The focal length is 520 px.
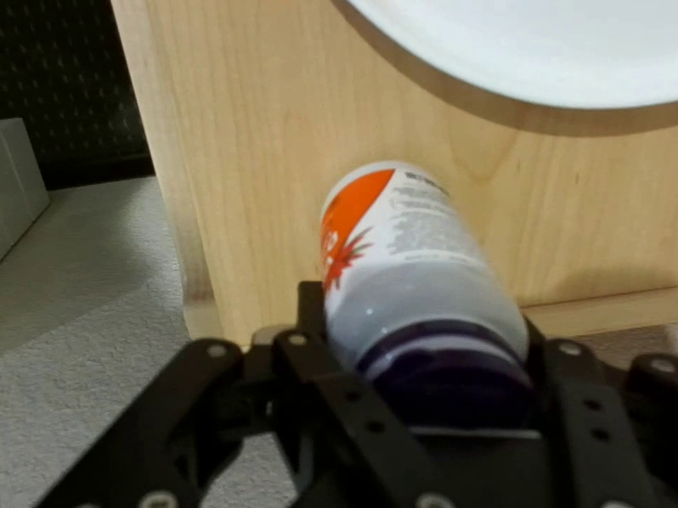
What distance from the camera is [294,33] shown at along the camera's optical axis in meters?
0.168

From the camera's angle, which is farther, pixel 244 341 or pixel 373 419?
pixel 244 341

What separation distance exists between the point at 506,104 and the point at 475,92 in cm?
1.3

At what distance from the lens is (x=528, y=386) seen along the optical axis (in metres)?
0.114

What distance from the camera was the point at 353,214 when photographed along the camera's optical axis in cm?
16.5

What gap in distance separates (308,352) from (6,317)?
0.497 meters

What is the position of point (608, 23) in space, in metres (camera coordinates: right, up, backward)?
(0.084, 0.072, -0.166)

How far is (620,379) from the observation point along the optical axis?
12.7cm

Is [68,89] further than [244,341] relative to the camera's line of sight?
Yes

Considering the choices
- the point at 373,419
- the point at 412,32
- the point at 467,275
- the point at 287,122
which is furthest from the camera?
the point at 287,122

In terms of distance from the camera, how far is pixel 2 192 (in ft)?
2.078

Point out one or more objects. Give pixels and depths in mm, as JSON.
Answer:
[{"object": "bottle", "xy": [405, 239], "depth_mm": 145}]

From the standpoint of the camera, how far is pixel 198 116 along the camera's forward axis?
177 mm

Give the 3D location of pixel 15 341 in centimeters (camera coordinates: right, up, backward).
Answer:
(-29.5, -8.0, -45.9)

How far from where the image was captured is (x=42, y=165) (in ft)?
2.939

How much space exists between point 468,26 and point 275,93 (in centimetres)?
6.5

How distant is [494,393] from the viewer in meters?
0.112

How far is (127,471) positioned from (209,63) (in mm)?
132
